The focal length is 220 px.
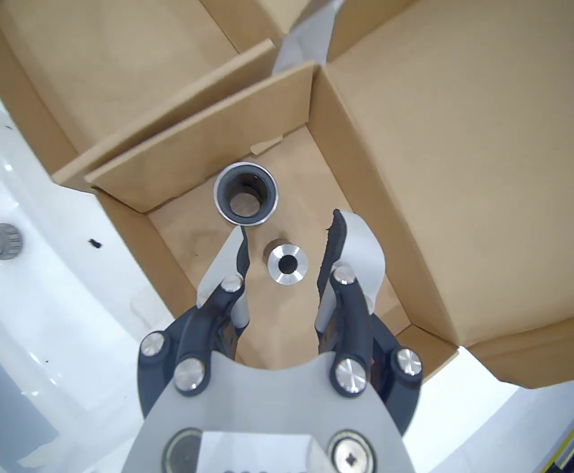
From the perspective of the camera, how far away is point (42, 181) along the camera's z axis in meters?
0.208

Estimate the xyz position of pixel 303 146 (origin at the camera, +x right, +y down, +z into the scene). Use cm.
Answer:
(2.6, -8.9, 23.6)

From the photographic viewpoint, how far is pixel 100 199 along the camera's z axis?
0.529ft

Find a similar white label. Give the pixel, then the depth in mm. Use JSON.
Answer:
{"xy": [255, 453], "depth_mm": 41}

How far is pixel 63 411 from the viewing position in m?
0.216

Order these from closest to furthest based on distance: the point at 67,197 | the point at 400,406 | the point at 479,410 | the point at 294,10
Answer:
the point at 400,406, the point at 294,10, the point at 67,197, the point at 479,410

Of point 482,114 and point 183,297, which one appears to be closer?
point 482,114

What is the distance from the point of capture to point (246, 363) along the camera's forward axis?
239 millimetres

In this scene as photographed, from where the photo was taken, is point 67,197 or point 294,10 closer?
point 294,10

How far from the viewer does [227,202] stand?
178 mm

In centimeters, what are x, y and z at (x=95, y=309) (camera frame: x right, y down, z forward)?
(-19.8, 8.9, 22.2)

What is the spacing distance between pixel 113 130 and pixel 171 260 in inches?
5.75

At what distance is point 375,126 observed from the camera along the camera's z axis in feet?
0.554

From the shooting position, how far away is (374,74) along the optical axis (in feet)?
0.517

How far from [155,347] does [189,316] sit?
0.049 ft

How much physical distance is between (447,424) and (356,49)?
0.462m

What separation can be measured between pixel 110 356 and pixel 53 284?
99 millimetres

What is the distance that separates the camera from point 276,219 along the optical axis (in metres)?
0.238
